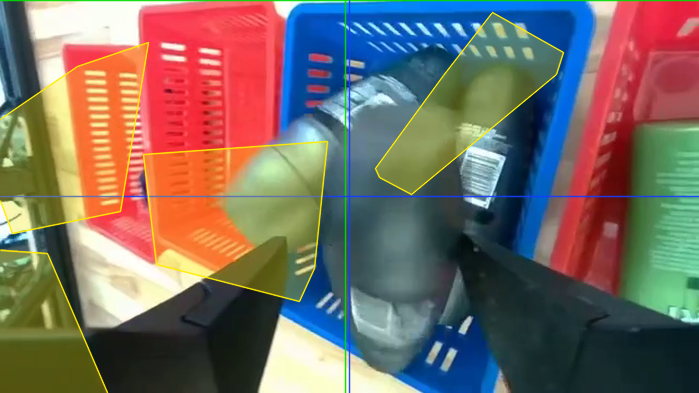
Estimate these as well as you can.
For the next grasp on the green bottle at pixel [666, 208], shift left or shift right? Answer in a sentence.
With respect to the fingers, the green bottle at pixel [666, 208] is located on the right.

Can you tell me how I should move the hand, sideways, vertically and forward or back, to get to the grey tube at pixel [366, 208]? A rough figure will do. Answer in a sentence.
The hand-frame displacement from the fingertips to the grey tube at pixel [366, 208] is 1 centimetre left, 2 centimetres up and 1 centimetre back.

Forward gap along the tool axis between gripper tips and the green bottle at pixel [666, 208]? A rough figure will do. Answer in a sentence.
Depth-wise, along the approach, the green bottle at pixel [666, 208] lies in front of the fingers by 1 centimetre.

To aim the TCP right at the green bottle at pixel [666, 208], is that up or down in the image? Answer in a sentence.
In the camera picture, the jaws need to travel toward the green bottle at pixel [666, 208] by going up.

